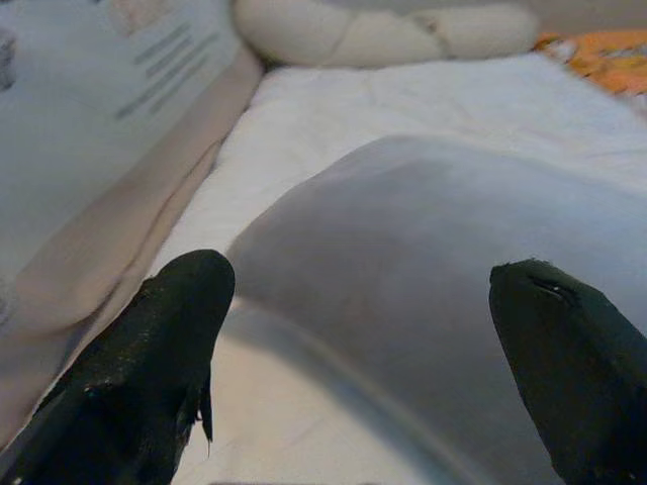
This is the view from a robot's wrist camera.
Of the surface at [196, 367] and the surface at [220, 19], the more distant from the viewpoint is the surface at [220, 19].
Checking the surface at [629, 60] against the surface at [239, 195], the farther from the camera turns out to be the surface at [629, 60].
As far as I can tell, the surface at [598, 141] is 63.0 cm from the camera.
From the viewpoint of this photo, the surface at [92, 217] is 41.6 cm away.
The actual distance between the surface at [629, 60] and the surface at [220, 19] is close to 86.7 cm.
Measured point to point, the surface at [92, 217] and the surface at [598, 141] are 69.7 cm apart.
As the crow flies, the surface at [196, 367] to the surface at [348, 128] is 67.4 cm.
Relative to the camera, the surface at [348, 128] sits at a depth of 71.3 cm.
